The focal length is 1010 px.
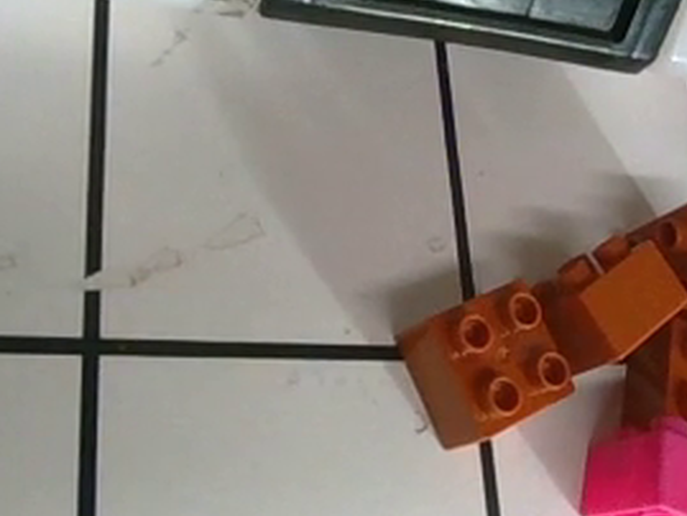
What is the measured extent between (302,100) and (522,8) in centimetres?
6.4

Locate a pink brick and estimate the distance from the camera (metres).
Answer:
[667, 484], 0.245 metres

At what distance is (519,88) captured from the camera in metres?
0.305

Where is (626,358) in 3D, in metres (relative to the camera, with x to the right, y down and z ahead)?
(0.081, 0.028, 0.289)

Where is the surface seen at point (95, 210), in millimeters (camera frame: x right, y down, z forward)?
(-58, -11, 240)

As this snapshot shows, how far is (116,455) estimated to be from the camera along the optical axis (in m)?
0.226

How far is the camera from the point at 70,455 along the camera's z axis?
0.222 meters

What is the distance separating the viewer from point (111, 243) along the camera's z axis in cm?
23.9

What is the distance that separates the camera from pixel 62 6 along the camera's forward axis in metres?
0.252

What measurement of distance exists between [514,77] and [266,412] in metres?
0.131

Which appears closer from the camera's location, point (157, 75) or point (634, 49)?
point (157, 75)

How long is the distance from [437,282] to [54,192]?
0.332 feet

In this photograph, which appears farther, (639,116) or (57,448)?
(639,116)

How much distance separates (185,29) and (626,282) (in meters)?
0.132

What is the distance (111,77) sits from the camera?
0.251 m

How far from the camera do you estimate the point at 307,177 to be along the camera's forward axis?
0.266 meters

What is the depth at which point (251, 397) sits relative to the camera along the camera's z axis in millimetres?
242

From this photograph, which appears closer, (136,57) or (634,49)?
(136,57)
